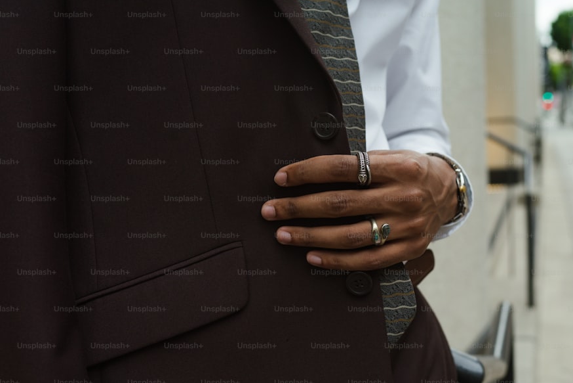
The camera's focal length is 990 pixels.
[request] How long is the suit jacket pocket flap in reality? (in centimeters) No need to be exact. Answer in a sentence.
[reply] In the real world, the longest dimension of the suit jacket pocket flap is about 14 cm.
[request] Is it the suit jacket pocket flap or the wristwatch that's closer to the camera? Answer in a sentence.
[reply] Of the suit jacket pocket flap and the wristwatch, the lower depth value goes to the suit jacket pocket flap.
